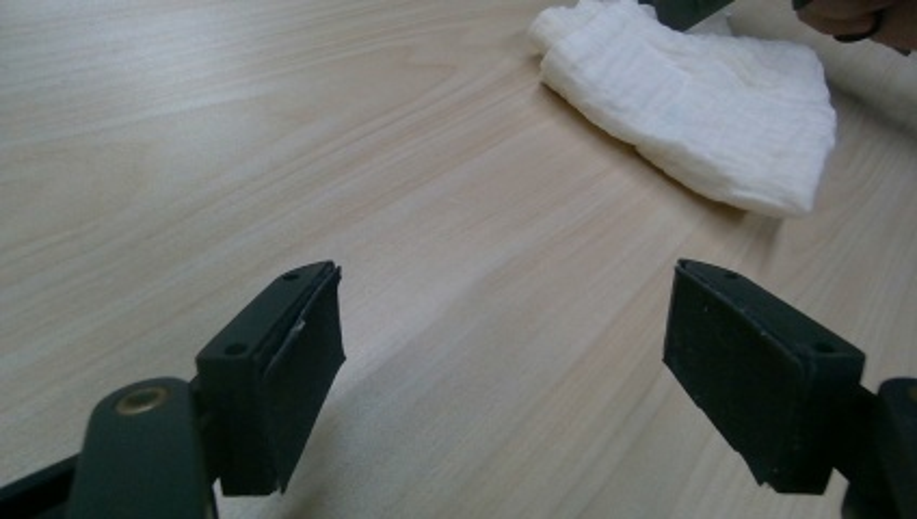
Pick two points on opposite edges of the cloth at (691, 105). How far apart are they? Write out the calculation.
Actual span ≈ 14.5 cm
Edges: (540, 66), (833, 143)
Span in pixels = √((833 - 540)² + (143 - 66)²) = 303 px
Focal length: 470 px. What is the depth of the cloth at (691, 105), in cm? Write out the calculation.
Distance from the camera = focal length × actual span / span in pixels = 470 × 14.5 / 303 = 22.5 cm
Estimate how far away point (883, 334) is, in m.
0.20
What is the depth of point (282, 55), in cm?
19.9
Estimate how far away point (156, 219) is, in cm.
14.3
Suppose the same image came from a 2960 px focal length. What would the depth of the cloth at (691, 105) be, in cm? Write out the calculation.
Distance from the camera = focal length × actual span / span in pixels = 2960 × 14.5 / 303 = 141.7 cm
